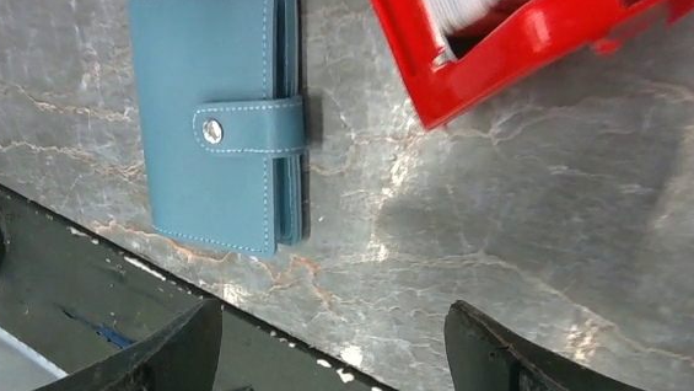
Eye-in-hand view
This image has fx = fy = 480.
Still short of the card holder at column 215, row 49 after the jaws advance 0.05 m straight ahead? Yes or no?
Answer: yes
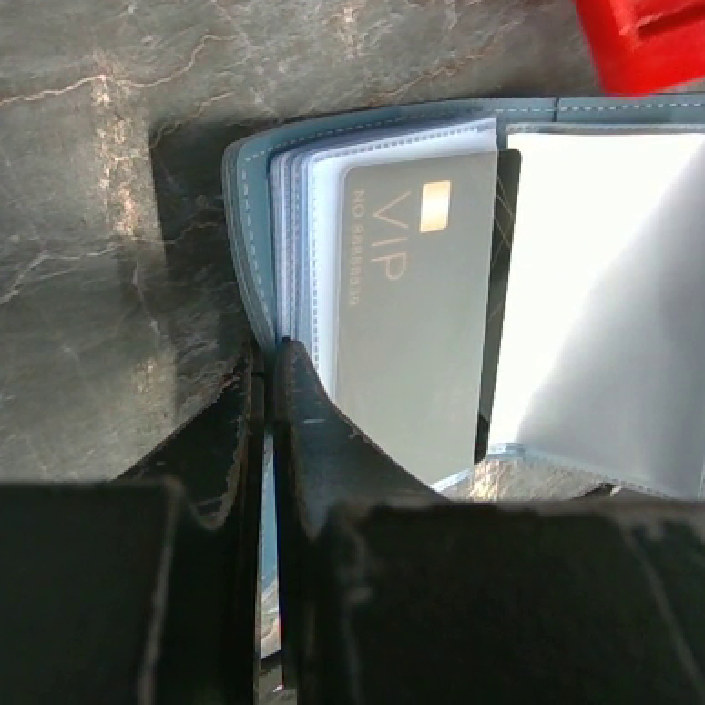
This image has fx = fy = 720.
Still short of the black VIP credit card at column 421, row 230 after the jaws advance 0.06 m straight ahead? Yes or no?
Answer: no
